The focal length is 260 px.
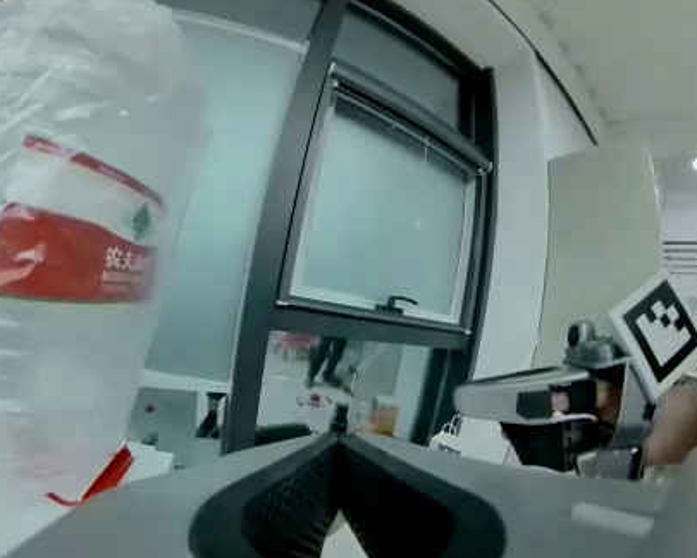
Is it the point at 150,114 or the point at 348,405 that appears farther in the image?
the point at 348,405

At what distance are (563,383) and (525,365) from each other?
37.54 inches

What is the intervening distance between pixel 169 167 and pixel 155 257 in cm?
8.8

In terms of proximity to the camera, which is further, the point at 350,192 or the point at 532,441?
the point at 350,192

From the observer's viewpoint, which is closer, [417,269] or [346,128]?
[346,128]

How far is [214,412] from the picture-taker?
0.763m

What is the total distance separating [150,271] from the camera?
219 millimetres

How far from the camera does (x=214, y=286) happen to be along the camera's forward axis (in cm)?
68.3

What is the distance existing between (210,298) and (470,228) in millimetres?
1124

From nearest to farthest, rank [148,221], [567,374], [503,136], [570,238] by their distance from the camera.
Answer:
[567,374] → [148,221] → [570,238] → [503,136]

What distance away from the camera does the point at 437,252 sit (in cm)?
109.6

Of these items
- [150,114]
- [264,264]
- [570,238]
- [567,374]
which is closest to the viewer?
[567,374]

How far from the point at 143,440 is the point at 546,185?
1.909 m

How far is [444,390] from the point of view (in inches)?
45.00

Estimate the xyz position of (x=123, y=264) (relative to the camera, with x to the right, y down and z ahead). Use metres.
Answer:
(-0.185, -0.016, 0.173)

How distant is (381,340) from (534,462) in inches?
28.51

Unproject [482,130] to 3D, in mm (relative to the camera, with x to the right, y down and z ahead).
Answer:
(731, -827, 1261)

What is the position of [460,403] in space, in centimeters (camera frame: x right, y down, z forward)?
(8.9, 9.6, 18.1)

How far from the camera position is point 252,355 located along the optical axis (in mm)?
643

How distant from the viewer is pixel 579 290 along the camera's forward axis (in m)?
0.758

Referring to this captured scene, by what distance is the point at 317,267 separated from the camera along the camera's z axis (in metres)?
0.834

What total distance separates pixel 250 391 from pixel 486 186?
132.2 cm

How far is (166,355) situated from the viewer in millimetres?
620
